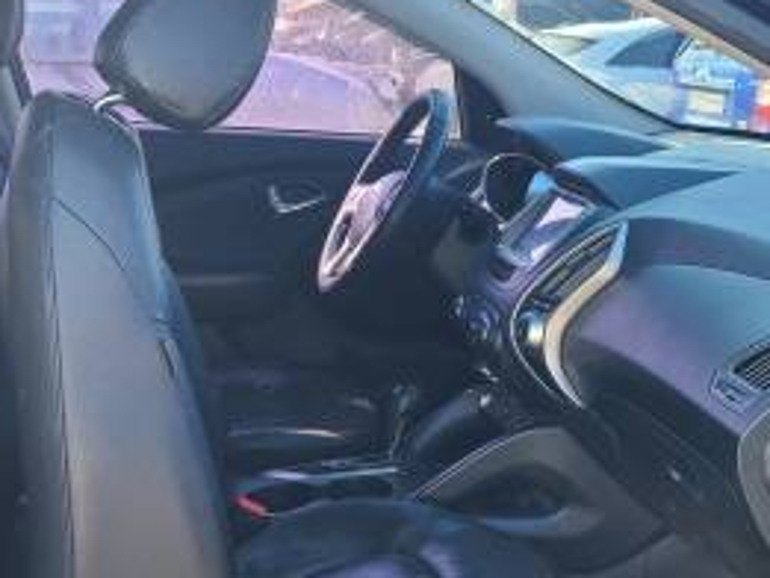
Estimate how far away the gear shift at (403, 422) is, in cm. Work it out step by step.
Opposite edges: (421, 386), (386, 454)
Physical size: about 11.6 cm
Apparent size = sqrt((421 - 386)^2 + (454 - 386)^2) = 76 px
Focal length: about 1320 px
Distance from the camera = focal length * physical size / apparent size = 1320 * 11.6 / 76 = 201.5 cm
